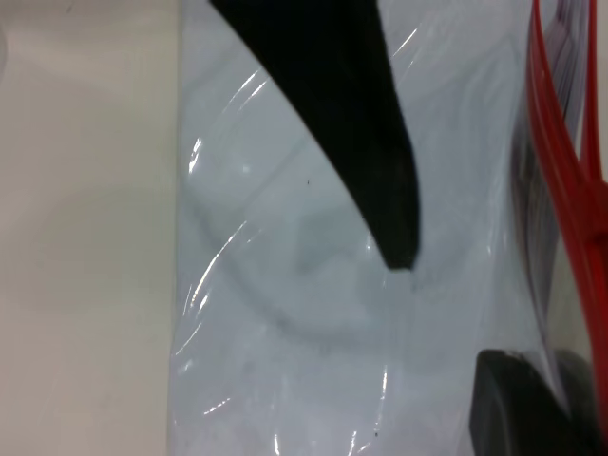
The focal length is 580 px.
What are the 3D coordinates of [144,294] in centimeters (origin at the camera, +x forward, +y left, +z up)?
(28.3, 7.5, -3.0)

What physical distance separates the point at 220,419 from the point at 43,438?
8.5 cm

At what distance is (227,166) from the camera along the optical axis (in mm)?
300

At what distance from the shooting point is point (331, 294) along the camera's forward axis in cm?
26.3

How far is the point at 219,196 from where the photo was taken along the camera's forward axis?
0.29 metres

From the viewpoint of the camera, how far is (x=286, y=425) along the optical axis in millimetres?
245

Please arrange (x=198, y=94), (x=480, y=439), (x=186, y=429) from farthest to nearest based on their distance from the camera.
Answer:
(x=198, y=94) > (x=186, y=429) > (x=480, y=439)

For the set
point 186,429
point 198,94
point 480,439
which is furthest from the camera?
point 198,94

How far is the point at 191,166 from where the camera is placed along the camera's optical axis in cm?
30.6

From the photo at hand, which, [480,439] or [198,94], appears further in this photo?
[198,94]

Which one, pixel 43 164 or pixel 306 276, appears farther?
pixel 43 164

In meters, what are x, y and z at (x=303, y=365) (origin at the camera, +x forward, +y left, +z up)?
(0.254, -0.002, -0.058)

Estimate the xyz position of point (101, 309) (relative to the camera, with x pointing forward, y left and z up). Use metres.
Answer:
(0.286, 0.097, -0.038)

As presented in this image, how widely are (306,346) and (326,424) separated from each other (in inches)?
1.33

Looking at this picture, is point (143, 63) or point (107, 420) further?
point (143, 63)

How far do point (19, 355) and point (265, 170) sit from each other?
0.497 ft

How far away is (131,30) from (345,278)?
209 mm

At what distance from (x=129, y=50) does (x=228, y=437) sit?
23.1 centimetres

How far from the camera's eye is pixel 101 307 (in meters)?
0.29

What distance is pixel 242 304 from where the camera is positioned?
0.27 m

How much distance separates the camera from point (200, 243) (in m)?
0.29

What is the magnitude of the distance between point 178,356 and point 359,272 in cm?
9.2

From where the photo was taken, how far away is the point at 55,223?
0.31 m
